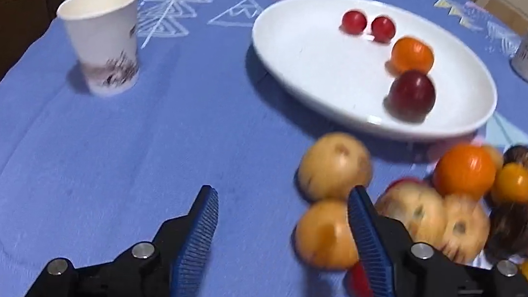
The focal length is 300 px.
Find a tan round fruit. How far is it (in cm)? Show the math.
Location: (336, 163)
Endpoints: (299, 166), (371, 166)
Size in pixels = 371 - 299 = 72 px
Physical size ~ 4.4 cm
Distance from the camera = focal length * physical size / size in pixels = 300 * 4.4 / 72 = 18.3 cm
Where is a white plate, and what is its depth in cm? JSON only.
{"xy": [331, 70], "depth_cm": 28.8}
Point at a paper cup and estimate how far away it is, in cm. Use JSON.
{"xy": [99, 17], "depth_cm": 18.4}
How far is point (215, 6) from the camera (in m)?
0.392
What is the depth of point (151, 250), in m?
0.074
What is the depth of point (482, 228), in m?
0.142
